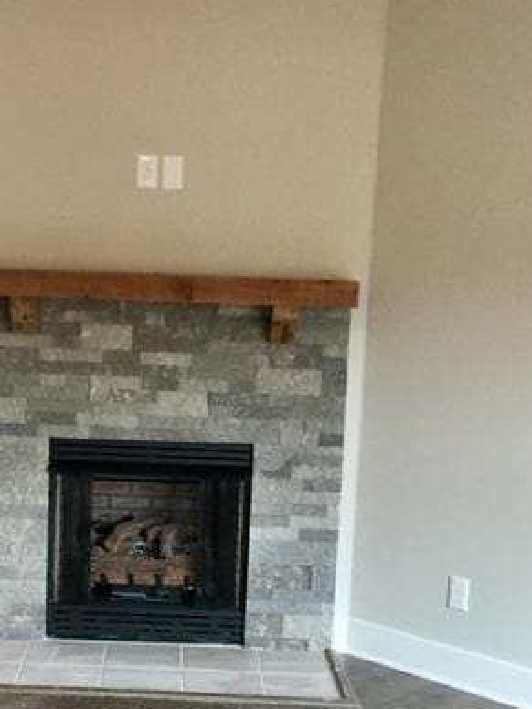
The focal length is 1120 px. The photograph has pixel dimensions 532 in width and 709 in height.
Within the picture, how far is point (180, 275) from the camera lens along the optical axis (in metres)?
4.01

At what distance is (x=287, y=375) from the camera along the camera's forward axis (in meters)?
4.11

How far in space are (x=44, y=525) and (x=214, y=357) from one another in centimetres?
89

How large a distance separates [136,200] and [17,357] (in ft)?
2.36

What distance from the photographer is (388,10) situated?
13.2 feet

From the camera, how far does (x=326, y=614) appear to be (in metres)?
4.16

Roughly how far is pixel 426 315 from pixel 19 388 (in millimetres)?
1495

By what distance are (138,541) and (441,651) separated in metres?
1.22

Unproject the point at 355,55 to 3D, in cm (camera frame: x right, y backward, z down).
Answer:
(31, -405, -104)

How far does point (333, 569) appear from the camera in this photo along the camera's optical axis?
4.16 meters

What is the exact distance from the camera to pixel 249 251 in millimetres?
4086

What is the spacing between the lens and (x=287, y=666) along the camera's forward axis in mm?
3993

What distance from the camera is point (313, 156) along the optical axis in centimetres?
407

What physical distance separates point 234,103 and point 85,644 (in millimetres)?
2056

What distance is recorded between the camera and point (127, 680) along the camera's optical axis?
377 cm

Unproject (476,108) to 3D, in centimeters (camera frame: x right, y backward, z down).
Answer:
(68, -382, -80)

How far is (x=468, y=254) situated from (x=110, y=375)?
1.33 m

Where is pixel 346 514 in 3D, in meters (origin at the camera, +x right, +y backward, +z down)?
(0.30, -4.18, 0.60)
